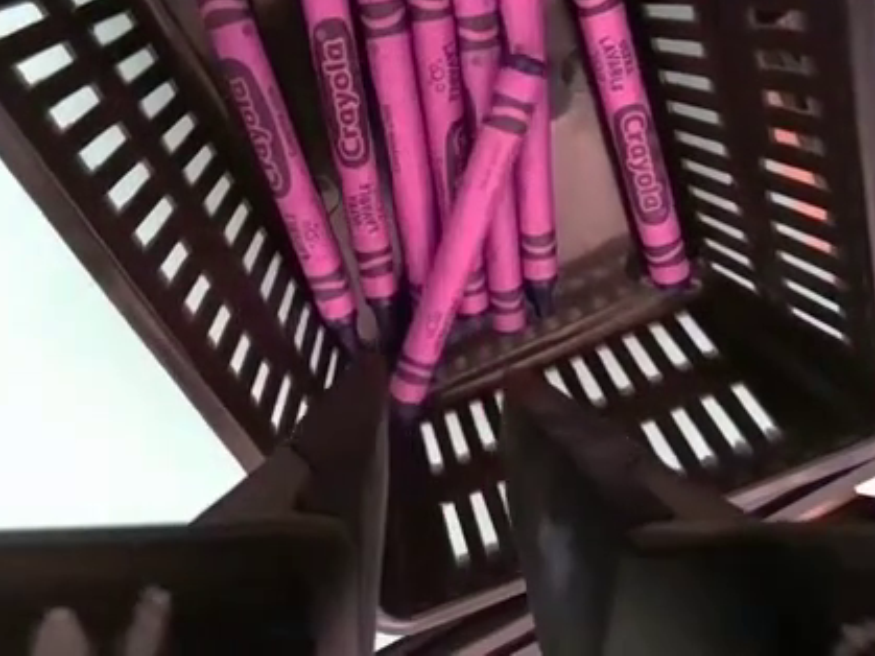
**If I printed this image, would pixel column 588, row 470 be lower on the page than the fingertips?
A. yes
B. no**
A

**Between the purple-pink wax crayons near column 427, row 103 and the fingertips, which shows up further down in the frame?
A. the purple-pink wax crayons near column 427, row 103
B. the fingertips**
B

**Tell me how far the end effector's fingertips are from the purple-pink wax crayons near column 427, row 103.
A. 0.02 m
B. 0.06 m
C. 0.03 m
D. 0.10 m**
B

